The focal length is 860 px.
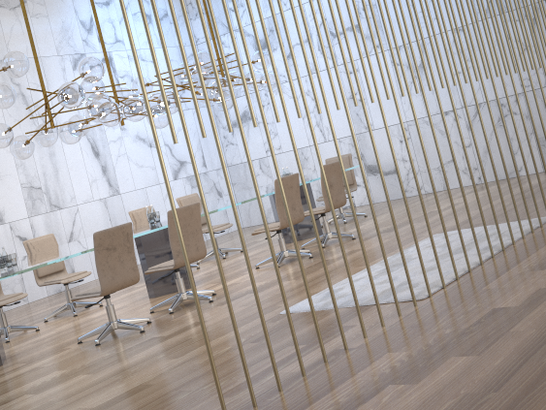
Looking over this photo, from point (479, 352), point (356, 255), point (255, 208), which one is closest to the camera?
point (479, 352)

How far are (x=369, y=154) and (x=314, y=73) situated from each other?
1786 millimetres

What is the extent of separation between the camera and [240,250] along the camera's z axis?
12.7 metres

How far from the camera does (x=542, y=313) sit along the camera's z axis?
5.22m

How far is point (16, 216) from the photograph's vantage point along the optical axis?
12854mm

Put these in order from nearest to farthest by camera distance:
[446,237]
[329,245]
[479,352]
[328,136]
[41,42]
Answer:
[479,352] → [446,237] → [329,245] → [41,42] → [328,136]

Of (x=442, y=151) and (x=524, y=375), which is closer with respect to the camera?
(x=524, y=375)

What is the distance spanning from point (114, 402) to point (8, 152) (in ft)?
27.1

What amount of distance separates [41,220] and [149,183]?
2.54 metres

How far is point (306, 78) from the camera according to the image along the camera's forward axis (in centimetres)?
1556

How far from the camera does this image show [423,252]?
27.6 feet

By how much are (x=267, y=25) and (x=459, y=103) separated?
395 cm

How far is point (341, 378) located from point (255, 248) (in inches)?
309

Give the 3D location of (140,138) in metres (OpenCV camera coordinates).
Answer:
(-2.37, -1.19, 15.21)

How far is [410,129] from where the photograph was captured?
14601mm

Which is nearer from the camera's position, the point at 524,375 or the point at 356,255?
the point at 524,375

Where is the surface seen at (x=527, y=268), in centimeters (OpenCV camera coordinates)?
(187, 46, 659)

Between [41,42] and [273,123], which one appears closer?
[41,42]

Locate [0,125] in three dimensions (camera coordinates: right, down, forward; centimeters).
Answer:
(-297, -86, 916)

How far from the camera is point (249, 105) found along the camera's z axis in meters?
5.08

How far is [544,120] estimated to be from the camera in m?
13.3

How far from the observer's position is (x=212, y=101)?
12.3 meters

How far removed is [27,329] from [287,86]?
7.80 m
